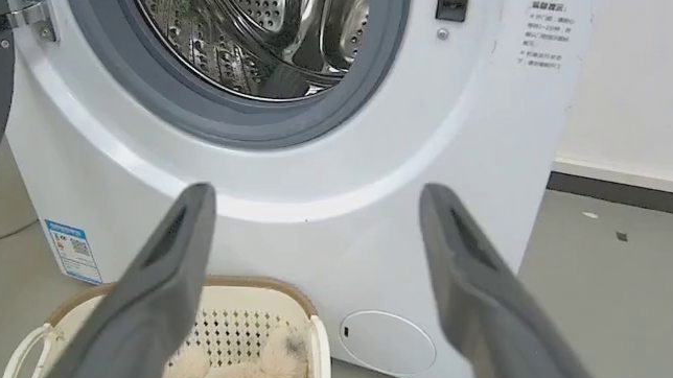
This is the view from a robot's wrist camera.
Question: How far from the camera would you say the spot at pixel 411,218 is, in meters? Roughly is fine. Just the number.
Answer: 0.50

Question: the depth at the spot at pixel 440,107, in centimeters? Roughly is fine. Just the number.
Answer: 44

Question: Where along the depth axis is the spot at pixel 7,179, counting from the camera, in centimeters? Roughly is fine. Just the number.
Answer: 101

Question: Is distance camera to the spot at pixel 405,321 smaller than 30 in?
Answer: Yep

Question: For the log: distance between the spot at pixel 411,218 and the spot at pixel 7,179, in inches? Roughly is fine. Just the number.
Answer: 36

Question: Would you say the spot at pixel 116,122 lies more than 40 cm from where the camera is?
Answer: Yep

